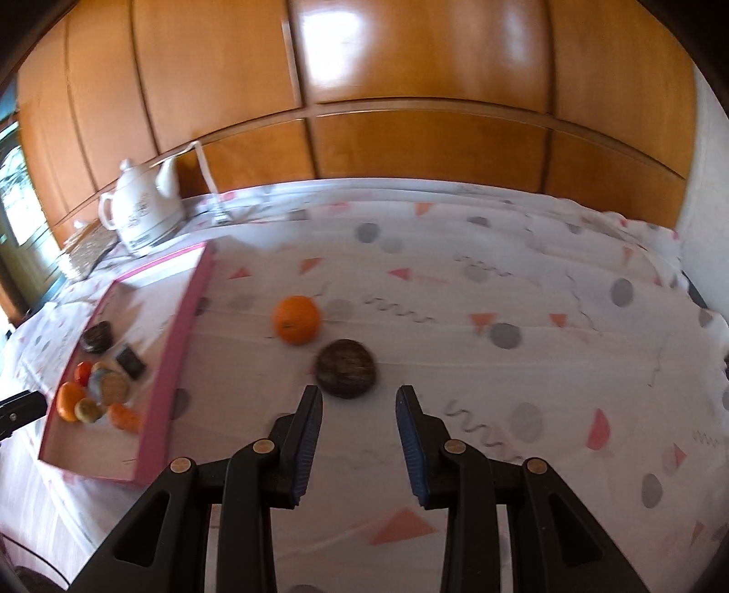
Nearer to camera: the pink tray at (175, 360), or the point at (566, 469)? the point at (566, 469)
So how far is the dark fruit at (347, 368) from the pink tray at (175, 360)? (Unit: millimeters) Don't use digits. one hundred forty-nine millimetres
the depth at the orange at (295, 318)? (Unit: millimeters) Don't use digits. two hundred seven millimetres
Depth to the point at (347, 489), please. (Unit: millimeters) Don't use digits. one hundred forty-one millimetres
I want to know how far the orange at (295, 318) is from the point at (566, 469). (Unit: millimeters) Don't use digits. two hundred twenty-three millimetres
